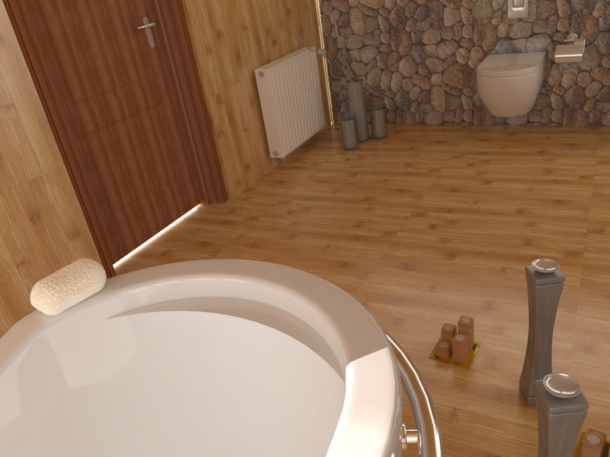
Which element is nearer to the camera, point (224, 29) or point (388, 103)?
point (224, 29)

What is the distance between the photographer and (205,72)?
3.02 metres

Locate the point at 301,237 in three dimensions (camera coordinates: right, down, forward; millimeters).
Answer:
(-17, 48, 2768)

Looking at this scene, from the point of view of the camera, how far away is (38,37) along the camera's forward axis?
7.48ft

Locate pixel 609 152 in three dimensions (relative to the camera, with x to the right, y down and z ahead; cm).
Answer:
(181, -46, 315)

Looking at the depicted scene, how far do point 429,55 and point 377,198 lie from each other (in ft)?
4.63

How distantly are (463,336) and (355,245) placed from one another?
3.02ft

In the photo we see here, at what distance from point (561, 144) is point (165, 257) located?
253cm

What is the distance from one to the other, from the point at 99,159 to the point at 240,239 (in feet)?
2.69

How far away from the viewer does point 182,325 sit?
4.12ft

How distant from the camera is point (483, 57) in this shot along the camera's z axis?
3.66 meters

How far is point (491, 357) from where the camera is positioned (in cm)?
180

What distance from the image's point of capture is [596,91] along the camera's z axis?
344 cm

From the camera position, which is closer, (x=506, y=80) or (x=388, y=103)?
(x=506, y=80)

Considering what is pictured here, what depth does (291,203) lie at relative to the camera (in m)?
3.17

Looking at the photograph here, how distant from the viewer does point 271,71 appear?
3.38 meters

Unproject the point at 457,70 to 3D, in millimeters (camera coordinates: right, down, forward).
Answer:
(1093, -1132, 3780)

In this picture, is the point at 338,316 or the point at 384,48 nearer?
the point at 338,316

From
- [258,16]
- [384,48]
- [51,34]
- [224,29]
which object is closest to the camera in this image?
[51,34]

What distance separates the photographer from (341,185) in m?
3.29

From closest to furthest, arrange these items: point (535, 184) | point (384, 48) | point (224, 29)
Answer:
point (535, 184) → point (224, 29) → point (384, 48)

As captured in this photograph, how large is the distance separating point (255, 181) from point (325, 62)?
130cm

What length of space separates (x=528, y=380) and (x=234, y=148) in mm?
2282
